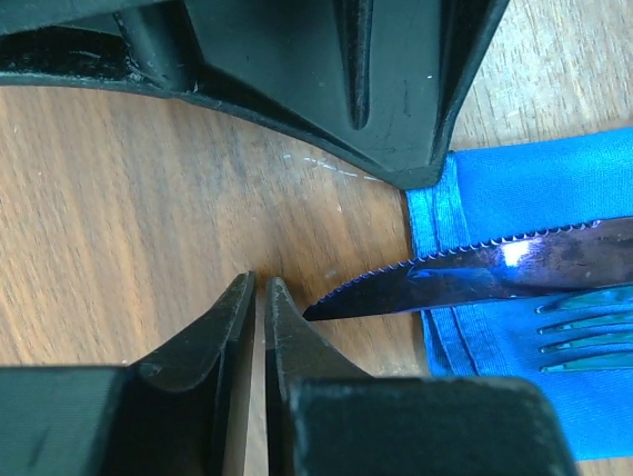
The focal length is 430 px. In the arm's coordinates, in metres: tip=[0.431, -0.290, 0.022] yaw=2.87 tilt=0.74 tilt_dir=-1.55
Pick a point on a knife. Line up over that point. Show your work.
Knife: at (586, 256)
Where the gripper would land: (264, 282)
Offset right in the image ≈ 0.094 m
Offset up in the image ≈ 0.018 m
Image right, in the arm's axes = (cos(yaw), sin(yaw)) = (cos(2.87), sin(2.87)) = (-0.963, 0.268)
Image up, in the arm's axes = (-sin(yaw), cos(yaw)) = (-0.268, -0.963)
Move = offset right × image right + offset up × image up = 0.094 × (-0.963, 0.268) + 0.018 × (-0.268, -0.963) = (-0.095, 0.008) m
Target = tip + move = (0.431, -0.290) + (-0.095, 0.008) = (0.336, -0.282) m
Length of the move = √((-0.095)² + 0.008²) = 0.095 m
Lined up before the move (within 0.02 m)? 0.095 ≥ 0.02, so no
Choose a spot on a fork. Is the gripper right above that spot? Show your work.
Fork: at (602, 333)
Where the gripper would land: (264, 282)
Offset right in the image ≈ 0.100 m
Offset up in the image ≈ -0.003 m
Image right, in the arm's axes = (cos(yaw), sin(yaw)) = (cos(2.87), sin(2.87)) = (-0.963, 0.268)
Image up, in the arm's axes = (-sin(yaw), cos(yaw)) = (-0.268, -0.963)
Move = offset right × image right + offset up × image up = 0.100 × (-0.963, 0.268) + (-0.003) × (-0.268, -0.963) = (-0.095, 0.030) m
Target = tip + move = (0.431, -0.290) + (-0.095, 0.030) = (0.336, -0.260) m
Length of the move = √((-0.095)² + 0.030²) = 0.100 m
Lined up (within 0.02 m)? 0.100 ≥ 0.02, so no
